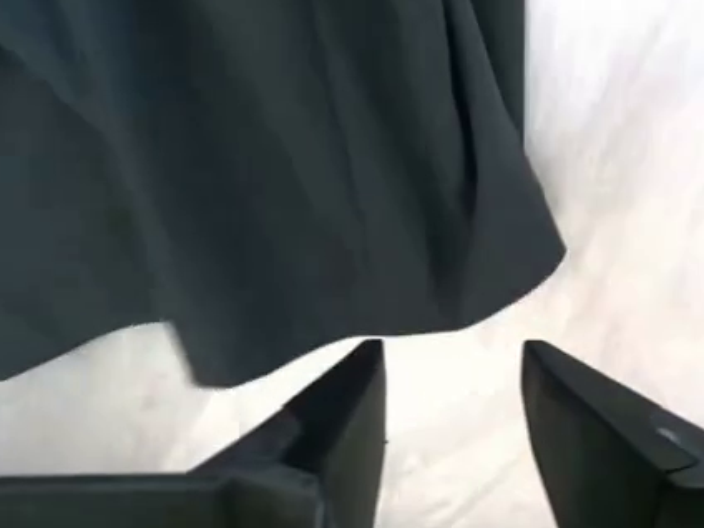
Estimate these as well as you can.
[request] Depth to point [37, 117], please. Give it in metres.
[reply] 0.189 m
[request] Depth to point [37, 229], please. Give it in metres.
[reply] 0.206 m
[request] Depth to point [103, 113], please. Give it in metres.
[reply] 0.172 m
[request] Depth to point [48, 88], please. Give it in metres.
[reply] 0.183 m
[request] Depth to point [553, 460], please. Give it in metres.
[reply] 0.084 m
[request] Depth to point [656, 361], please. Give it in metres.
[reply] 0.173 m
[request] How far into the scene is point [231, 327], counting from the camera? Give it in metres.
[reply] 0.194 m
